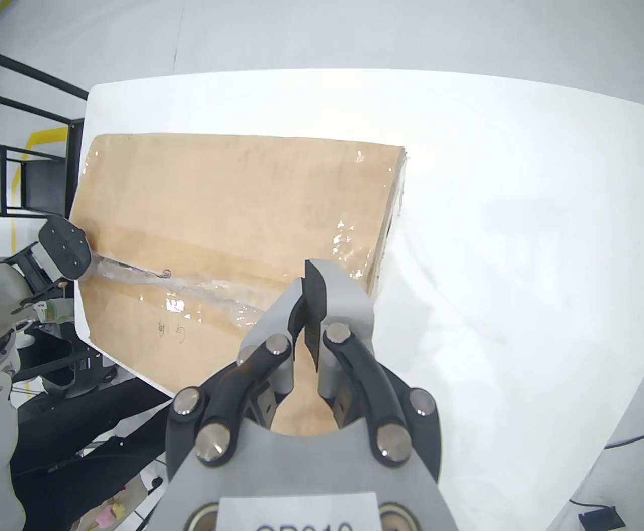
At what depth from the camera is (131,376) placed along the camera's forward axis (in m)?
1.228

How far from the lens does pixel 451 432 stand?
0.990 feet

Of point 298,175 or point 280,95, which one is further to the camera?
point 280,95

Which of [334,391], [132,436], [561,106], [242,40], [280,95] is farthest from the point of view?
[242,40]

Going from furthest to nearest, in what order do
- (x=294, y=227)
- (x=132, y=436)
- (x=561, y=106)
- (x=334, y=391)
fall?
(x=132, y=436) → (x=561, y=106) → (x=294, y=227) → (x=334, y=391)

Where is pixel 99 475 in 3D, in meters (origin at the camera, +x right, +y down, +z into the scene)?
(-0.572, 0.565, 0.595)

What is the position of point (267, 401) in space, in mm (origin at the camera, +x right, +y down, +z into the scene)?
(-15, 44, 77)

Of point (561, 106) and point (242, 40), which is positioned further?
point (242, 40)

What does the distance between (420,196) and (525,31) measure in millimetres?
911

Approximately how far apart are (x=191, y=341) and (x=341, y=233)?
16.5 centimetres

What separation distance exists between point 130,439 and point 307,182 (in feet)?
3.247

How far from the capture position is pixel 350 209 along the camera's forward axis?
15.2 cm

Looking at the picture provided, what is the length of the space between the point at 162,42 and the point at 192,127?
3.865 ft

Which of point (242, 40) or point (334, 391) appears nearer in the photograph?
point (334, 391)

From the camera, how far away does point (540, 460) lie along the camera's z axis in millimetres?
268

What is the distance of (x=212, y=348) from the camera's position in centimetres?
20.7

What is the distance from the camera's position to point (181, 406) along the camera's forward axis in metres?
0.065

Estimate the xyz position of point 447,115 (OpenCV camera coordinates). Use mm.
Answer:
(154, -171, 271)

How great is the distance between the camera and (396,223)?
0.984 ft

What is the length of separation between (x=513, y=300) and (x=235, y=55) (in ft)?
4.141

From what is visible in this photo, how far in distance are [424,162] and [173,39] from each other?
56.64 inches

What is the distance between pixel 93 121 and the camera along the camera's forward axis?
497mm

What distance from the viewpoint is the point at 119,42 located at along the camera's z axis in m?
1.165
